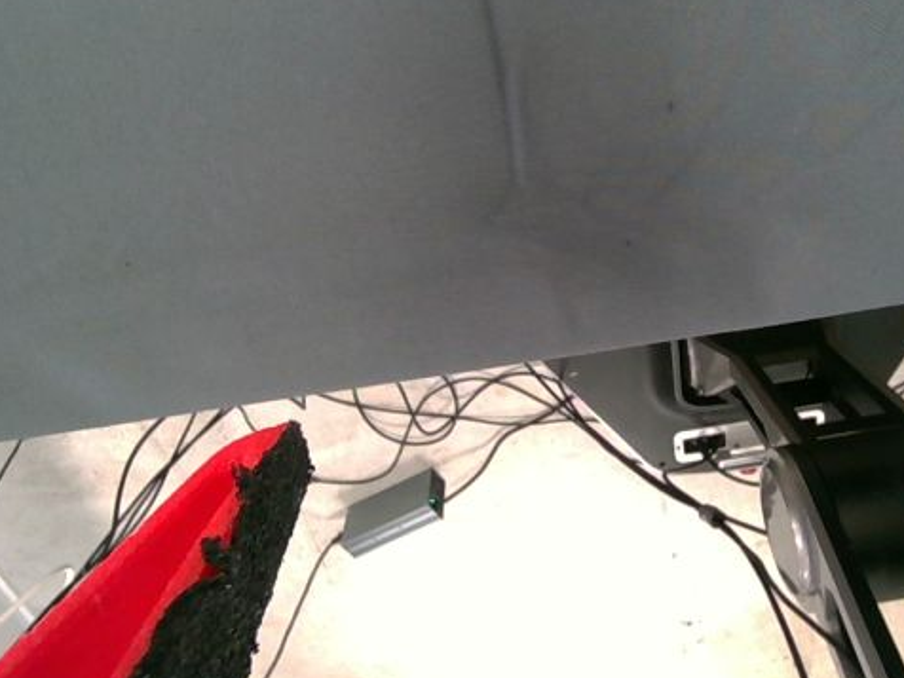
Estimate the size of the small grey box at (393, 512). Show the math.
Real span ≈ 22.9 cm
Edge pixels: (340, 537), (443, 489)
Span in the image = √((443 − 340)² + (537 − 489)²) = 114 px
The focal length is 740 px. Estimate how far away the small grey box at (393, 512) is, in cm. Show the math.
Depth = focal length × real span ÷ span in the image = 740 × 22.9 ÷ 114 = 148.6 cm
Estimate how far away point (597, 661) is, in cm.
183.4
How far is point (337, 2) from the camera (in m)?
0.19
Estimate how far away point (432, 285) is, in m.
0.24
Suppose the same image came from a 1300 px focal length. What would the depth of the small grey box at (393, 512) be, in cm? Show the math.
Depth = focal length × real span ÷ span in the image = 1300 × 22.9 ÷ 114 = 261.1 cm
